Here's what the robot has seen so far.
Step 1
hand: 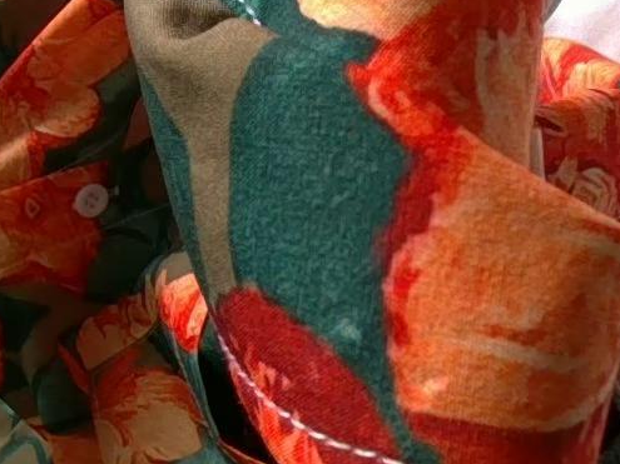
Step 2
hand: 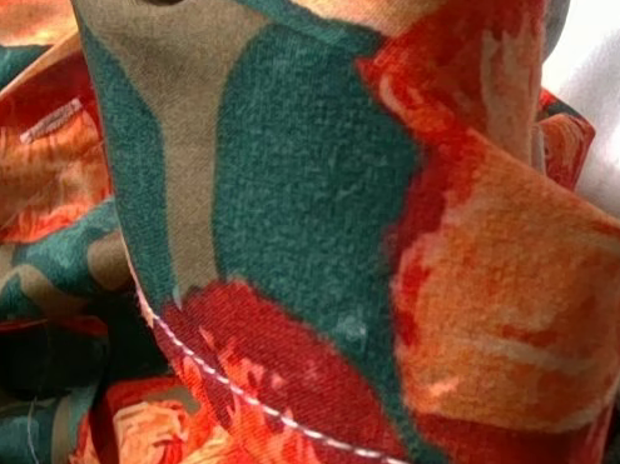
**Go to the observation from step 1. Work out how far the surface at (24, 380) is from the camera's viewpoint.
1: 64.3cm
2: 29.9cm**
2

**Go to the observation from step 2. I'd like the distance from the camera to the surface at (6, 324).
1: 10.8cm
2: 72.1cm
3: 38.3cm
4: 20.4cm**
4

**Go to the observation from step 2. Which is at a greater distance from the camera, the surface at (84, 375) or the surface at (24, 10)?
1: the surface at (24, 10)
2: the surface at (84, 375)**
1

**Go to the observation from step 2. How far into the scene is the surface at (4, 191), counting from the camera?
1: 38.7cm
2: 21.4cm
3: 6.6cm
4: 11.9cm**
2

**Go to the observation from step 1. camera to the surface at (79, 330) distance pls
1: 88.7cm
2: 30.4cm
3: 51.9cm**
2

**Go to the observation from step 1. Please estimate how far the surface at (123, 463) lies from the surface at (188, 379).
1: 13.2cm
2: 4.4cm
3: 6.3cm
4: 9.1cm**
2

